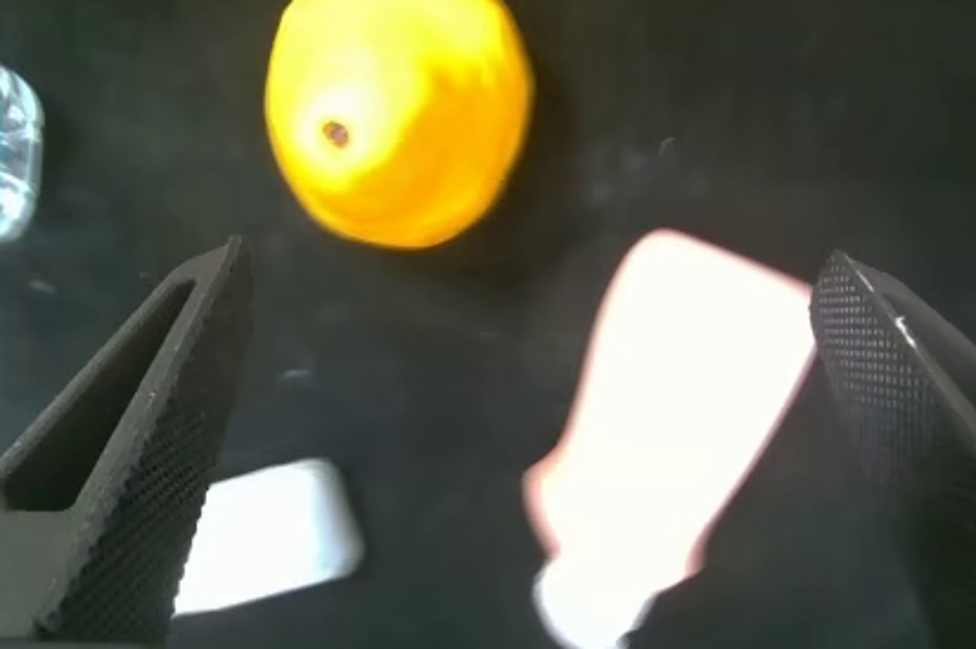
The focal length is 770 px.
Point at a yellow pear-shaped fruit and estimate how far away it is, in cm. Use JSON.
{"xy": [399, 86], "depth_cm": 15.4}
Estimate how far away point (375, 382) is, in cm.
23.6
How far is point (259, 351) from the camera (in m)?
0.239
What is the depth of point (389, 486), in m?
0.238
